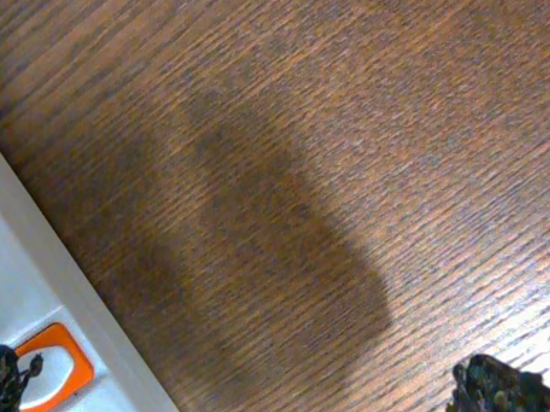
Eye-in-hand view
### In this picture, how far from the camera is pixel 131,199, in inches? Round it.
Close to 5 in.

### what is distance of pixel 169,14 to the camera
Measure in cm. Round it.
Estimated at 12 cm.

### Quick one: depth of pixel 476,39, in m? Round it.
It's roughly 0.12 m from the lens.

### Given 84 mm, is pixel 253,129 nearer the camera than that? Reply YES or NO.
NO

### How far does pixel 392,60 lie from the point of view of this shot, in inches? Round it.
Roughly 5 in.

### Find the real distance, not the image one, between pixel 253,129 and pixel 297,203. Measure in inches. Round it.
It comes to 1 in.

